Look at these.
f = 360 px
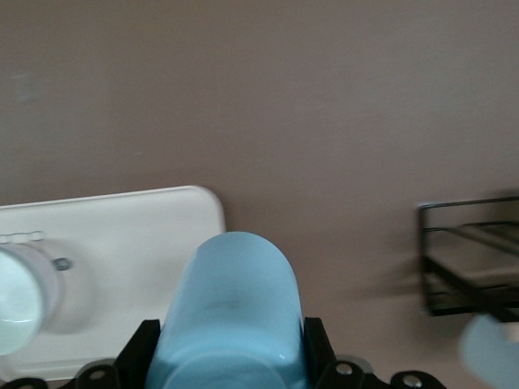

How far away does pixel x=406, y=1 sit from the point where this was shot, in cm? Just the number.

38.0

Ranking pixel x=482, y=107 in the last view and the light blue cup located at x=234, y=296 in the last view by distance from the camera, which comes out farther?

pixel x=482, y=107 in the last view

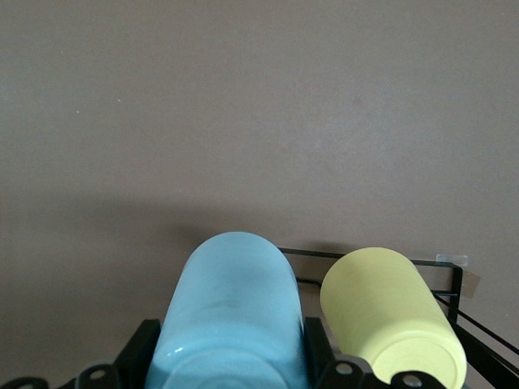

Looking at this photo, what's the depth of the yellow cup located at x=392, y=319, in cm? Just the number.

18.3

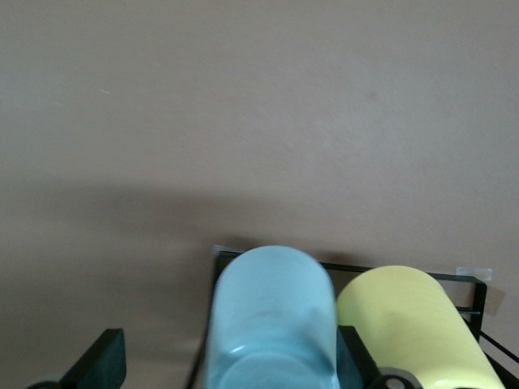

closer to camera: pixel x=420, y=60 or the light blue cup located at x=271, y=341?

light blue cup located at x=271, y=341

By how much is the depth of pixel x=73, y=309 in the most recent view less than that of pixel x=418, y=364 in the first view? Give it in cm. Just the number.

12.3

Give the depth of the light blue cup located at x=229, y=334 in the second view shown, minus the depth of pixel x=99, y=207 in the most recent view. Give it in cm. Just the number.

-18.1

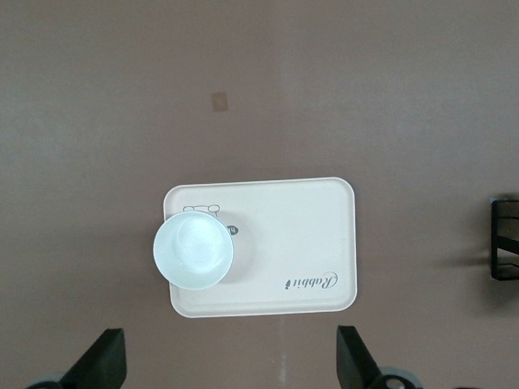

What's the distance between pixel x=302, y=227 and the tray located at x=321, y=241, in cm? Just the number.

4.0

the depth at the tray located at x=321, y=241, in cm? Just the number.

58.0

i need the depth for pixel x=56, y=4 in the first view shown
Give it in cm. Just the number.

38.5

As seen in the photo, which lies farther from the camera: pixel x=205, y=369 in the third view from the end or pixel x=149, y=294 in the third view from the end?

pixel x=149, y=294 in the third view from the end

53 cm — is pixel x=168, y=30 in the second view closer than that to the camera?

Yep

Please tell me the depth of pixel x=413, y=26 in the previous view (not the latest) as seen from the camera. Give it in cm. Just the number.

28.9

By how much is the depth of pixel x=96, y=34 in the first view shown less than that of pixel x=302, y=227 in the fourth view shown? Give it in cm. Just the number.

19.0

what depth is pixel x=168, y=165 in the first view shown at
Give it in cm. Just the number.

40.6

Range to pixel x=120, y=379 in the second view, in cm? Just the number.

11.2

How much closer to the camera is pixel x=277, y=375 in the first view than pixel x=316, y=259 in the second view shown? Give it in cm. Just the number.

22.3

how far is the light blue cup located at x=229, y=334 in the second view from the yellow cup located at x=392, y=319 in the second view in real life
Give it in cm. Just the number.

10.3

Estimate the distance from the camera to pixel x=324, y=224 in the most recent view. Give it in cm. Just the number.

57.8

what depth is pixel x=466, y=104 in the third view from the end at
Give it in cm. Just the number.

33.1

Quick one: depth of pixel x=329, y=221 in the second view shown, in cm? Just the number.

33.7

